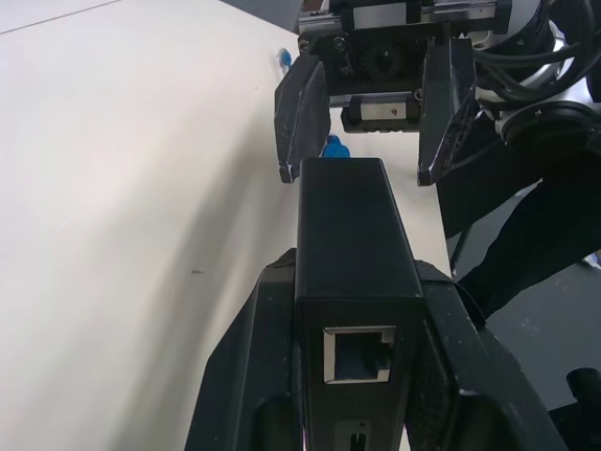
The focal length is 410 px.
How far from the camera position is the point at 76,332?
0.19 meters

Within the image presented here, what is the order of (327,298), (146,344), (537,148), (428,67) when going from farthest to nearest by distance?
(537,148) → (146,344) → (428,67) → (327,298)

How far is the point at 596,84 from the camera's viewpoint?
0.947ft

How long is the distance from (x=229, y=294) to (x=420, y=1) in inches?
6.65

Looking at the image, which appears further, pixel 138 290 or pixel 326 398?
pixel 138 290

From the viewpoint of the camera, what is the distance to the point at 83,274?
21.0 cm

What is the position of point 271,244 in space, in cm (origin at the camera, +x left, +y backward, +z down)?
(1.9, -27.2, 1.2)

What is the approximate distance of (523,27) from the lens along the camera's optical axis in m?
0.26

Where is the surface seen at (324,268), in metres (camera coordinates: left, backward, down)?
(-0.004, -0.068, 0.007)

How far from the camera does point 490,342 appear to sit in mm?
60

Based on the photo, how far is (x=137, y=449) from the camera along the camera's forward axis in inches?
6.33

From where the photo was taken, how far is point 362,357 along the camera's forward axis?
0.223 feet

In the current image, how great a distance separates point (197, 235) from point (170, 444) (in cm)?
12.2

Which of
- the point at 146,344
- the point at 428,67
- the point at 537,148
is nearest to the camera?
the point at 428,67

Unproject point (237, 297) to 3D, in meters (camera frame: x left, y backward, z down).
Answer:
(0.035, -0.232, 0.041)

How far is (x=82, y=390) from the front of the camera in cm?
17.0

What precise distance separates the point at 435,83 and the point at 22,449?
0.637ft

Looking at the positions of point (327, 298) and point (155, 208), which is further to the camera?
point (155, 208)

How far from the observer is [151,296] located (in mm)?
214

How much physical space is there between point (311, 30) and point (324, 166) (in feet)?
0.33

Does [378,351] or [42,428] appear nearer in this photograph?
[378,351]

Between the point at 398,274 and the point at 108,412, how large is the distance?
0.505 ft

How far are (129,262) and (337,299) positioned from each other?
19.0cm
